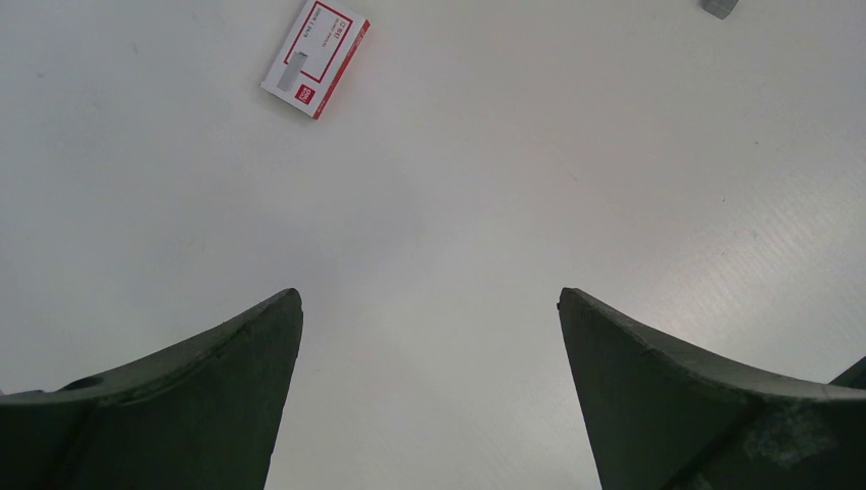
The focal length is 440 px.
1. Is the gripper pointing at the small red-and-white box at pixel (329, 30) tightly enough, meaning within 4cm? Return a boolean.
false
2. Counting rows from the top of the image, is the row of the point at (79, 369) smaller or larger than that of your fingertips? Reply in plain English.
The row number is larger for the point at (79, 369).
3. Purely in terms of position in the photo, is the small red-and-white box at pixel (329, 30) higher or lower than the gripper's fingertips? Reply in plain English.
The small red-and-white box at pixel (329, 30) is higher in the photo.
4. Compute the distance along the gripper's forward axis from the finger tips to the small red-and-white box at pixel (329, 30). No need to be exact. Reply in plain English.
Something like 19cm.
